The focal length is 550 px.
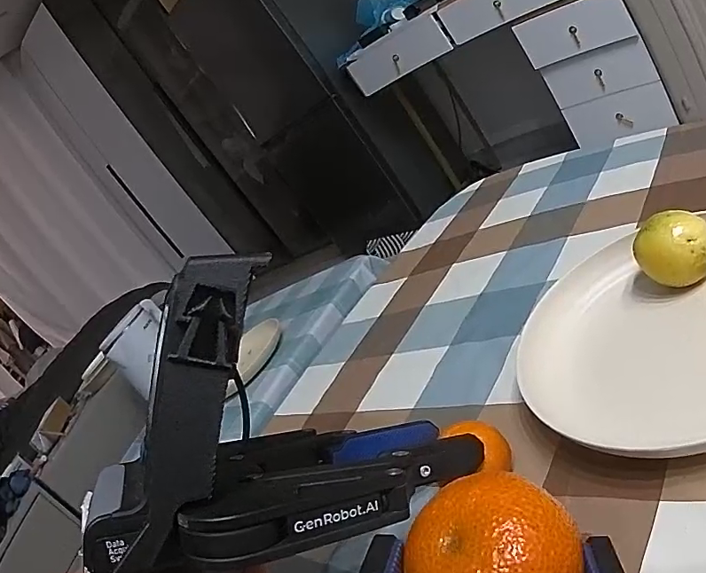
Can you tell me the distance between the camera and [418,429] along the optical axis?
28.4 centimetres

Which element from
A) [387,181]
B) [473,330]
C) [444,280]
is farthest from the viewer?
[387,181]

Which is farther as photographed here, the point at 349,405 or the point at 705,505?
the point at 349,405

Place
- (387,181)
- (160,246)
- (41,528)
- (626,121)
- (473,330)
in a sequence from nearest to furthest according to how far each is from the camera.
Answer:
(473,330), (41,528), (626,121), (387,181), (160,246)

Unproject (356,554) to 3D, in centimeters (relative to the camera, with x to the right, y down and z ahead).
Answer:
(-0.3, 16.2, 30.6)

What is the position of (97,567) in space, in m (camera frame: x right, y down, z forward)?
(-0.099, 0.091, 0.164)

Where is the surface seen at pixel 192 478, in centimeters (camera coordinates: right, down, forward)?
(-5.9, 6.3, 17.7)

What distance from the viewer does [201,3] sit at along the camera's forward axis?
225.0 cm

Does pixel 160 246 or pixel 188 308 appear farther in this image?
pixel 160 246

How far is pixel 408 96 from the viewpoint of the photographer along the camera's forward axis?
2313 millimetres

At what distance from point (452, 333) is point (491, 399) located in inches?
4.37

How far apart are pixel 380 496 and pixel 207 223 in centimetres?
365.6

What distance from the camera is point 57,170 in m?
3.527

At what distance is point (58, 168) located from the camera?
353.8cm

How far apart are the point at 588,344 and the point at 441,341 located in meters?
0.152

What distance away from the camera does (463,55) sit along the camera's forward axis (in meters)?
2.343

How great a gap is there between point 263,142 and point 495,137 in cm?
113.1

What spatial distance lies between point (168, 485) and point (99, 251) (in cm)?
399.0

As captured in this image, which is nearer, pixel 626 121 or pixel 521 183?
pixel 521 183

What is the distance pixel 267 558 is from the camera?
0.578 feet

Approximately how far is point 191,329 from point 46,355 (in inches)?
153.32

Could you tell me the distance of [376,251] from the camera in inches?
100.40

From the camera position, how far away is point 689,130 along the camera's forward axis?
0.512 metres
